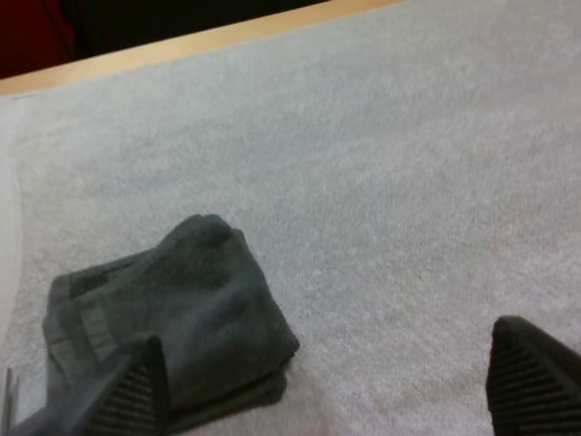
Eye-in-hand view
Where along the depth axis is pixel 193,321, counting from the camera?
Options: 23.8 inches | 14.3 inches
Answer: 14.3 inches
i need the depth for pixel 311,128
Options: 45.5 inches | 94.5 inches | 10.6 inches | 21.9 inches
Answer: 21.9 inches
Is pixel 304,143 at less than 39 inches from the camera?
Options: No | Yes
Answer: Yes
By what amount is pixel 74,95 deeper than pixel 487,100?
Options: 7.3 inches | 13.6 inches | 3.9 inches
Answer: 3.9 inches
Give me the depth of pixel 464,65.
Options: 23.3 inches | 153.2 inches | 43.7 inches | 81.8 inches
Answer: 23.3 inches
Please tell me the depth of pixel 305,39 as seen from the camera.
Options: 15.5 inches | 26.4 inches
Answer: 26.4 inches
